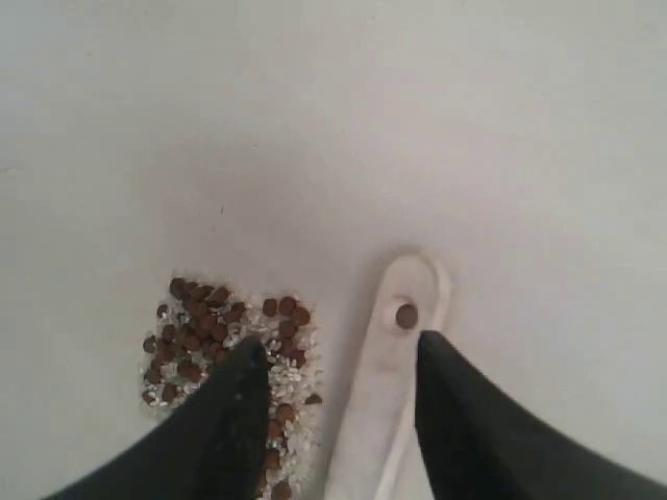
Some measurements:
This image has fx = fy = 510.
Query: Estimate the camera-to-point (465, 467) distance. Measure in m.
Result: 0.082 m
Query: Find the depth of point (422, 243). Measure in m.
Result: 0.189 m
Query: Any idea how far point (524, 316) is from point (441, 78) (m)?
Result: 0.095 m
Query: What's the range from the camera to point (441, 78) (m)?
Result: 0.199 m
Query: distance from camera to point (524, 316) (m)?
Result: 0.165 m
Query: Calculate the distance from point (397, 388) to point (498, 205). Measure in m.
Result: 0.073 m
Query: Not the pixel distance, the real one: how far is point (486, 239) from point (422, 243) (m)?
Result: 0.023 m
